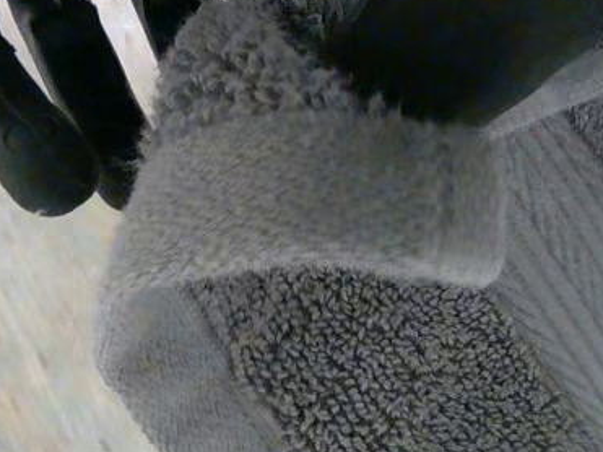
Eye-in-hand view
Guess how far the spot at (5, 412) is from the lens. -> It's about 21.2 in away.
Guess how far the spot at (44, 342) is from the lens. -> It's about 21.8 in away.
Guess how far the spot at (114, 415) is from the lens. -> It's about 20.7 in away.
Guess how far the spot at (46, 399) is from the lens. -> It's about 21.2 in away.
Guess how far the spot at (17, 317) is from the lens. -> It's about 22.2 in away.
